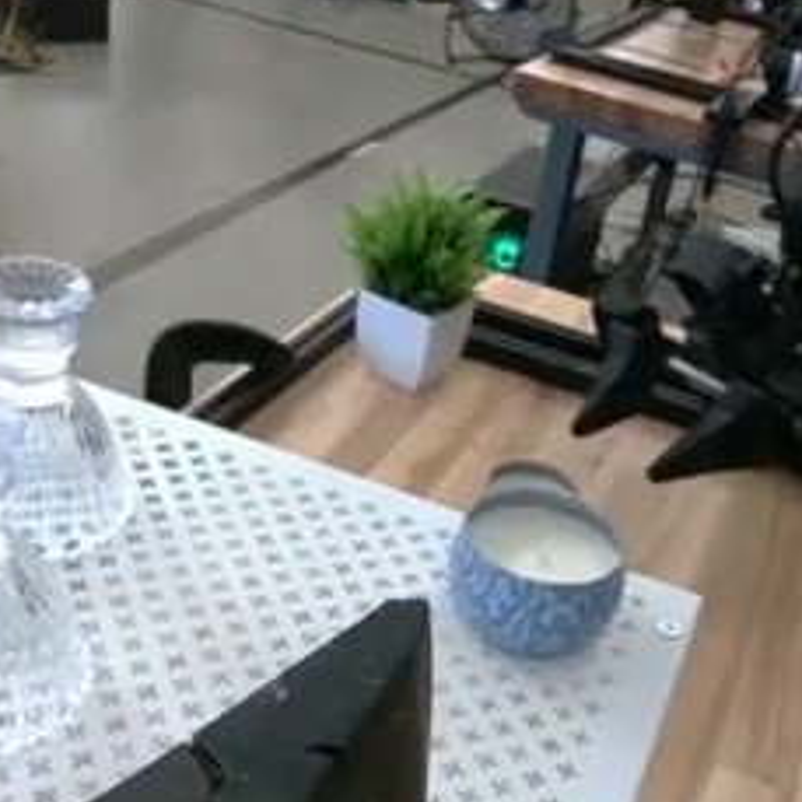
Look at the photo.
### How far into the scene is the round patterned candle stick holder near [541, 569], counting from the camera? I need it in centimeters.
That's 38.8 centimeters.

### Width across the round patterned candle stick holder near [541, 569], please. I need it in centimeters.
I'd estimate 6.2 centimeters.

